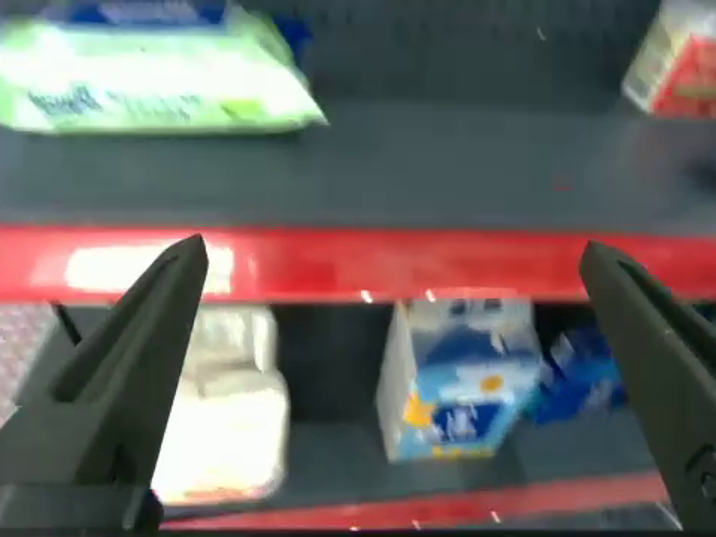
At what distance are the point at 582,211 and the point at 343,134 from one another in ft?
0.540

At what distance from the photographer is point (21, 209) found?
25.4 centimetres

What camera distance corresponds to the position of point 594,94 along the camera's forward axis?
42.4 cm

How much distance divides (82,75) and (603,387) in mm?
655

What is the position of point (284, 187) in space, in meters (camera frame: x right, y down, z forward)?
(-0.044, -0.048, 0.293)

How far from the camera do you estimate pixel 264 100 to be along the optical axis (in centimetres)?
30.0

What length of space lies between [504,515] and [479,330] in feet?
0.891

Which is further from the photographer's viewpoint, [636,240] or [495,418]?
[495,418]

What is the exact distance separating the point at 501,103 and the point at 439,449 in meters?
0.412

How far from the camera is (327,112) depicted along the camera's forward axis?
35.8 centimetres

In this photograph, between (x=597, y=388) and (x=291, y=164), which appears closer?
(x=291, y=164)

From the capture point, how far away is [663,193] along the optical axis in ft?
1.093

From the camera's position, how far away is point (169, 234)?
0.260 metres

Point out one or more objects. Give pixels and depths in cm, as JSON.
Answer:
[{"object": "wipes", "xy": [130, 75], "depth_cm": 28.3}, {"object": "red strip", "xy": [331, 261], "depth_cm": 27.9}, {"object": "shelf", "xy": [406, 157], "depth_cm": 32.8}, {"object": "blue-and-white carton", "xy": [460, 381], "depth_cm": 50.0}]

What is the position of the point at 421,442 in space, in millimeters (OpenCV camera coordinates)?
(76, 209, 583)

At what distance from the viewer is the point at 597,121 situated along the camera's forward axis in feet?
1.294

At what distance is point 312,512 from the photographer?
0.562 m

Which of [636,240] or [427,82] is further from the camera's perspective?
[427,82]
